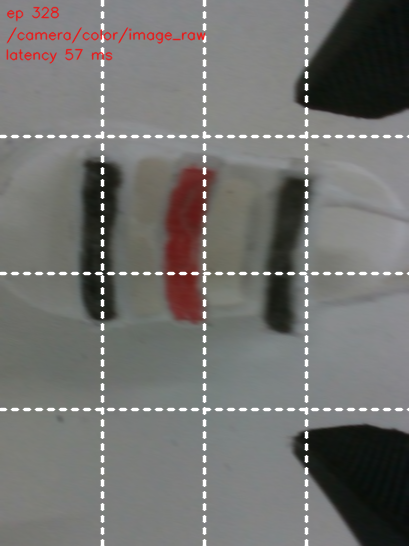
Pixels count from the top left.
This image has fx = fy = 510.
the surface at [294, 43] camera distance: 165 millimetres.
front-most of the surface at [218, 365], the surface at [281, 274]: The surface at [281, 274].
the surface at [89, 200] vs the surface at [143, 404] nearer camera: The surface at [89, 200].
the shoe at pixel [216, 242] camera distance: 125 millimetres.
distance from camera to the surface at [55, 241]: 138 millimetres.
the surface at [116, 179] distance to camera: 127 millimetres.
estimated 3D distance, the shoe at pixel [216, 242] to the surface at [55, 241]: 45 millimetres.
